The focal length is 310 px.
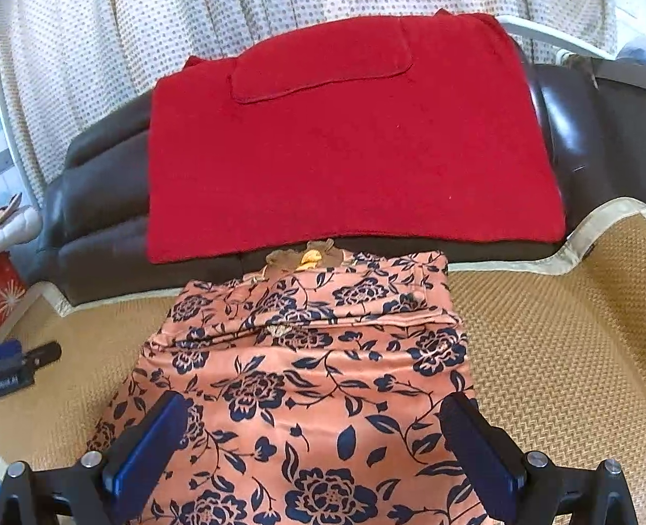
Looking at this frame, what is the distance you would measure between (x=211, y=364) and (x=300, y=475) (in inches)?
7.70

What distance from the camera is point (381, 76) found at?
499 millimetres

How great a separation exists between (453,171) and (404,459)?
0.462 m

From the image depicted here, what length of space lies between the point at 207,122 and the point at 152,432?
2.147 ft

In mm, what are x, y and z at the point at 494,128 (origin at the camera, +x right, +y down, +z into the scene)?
(318, -255, 473)

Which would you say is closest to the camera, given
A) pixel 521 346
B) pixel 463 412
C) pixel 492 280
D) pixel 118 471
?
pixel 118 471

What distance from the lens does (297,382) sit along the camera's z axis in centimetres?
31.1

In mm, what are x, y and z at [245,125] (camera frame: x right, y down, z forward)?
(-152, -279, 568)

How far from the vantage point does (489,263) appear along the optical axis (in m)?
0.512

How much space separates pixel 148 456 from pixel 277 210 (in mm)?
524

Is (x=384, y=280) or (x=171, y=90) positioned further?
(x=171, y=90)

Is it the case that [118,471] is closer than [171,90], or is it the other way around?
[118,471]

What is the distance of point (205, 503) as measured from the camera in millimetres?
207

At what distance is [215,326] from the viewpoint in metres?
0.415

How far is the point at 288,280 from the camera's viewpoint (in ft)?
1.544

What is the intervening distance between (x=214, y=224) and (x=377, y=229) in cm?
31.5

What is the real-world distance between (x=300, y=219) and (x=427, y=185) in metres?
0.236

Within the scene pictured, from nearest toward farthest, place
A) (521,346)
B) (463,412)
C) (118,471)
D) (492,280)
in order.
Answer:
(118,471)
(463,412)
(521,346)
(492,280)

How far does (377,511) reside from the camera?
0.627ft

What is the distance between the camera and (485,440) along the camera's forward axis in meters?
0.070

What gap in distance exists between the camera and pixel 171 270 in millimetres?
629

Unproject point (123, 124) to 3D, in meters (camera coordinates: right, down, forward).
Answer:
(-0.524, -0.390, 0.644)

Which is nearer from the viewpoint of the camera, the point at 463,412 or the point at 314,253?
the point at 463,412
